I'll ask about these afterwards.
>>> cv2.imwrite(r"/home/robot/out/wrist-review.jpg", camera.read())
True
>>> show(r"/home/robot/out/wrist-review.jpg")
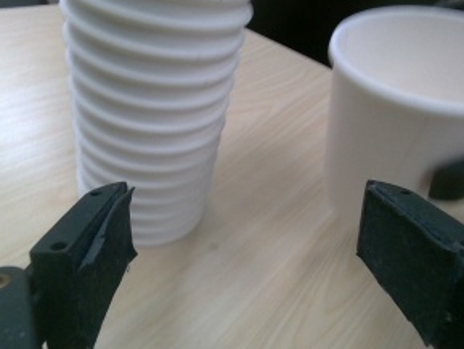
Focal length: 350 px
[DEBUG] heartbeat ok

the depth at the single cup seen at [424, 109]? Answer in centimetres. 14.5
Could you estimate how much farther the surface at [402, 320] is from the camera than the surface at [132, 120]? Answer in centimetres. 6.3
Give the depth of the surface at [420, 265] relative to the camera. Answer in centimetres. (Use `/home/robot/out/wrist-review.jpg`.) 7.9
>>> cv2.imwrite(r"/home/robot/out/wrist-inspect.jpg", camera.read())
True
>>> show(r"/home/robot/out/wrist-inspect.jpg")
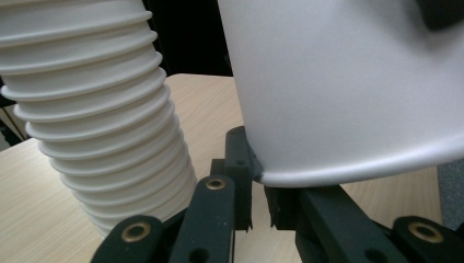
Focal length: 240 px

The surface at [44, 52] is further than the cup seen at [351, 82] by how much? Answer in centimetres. 5.0
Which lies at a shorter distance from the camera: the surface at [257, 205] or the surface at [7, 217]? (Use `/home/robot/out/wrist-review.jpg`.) surface at [7, 217]
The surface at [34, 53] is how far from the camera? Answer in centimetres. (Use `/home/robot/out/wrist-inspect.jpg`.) 10.9
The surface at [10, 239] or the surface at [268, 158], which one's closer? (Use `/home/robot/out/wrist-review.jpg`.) surface at [10, 239]
